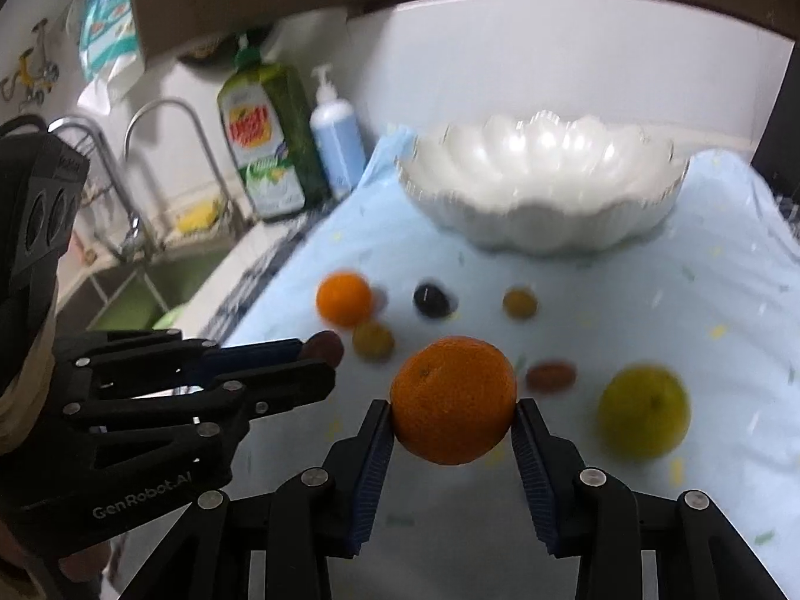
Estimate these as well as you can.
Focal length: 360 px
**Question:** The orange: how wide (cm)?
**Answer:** 4.1 cm.

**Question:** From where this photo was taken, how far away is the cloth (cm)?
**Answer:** 17.4 cm.

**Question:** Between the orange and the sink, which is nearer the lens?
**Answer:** The orange.

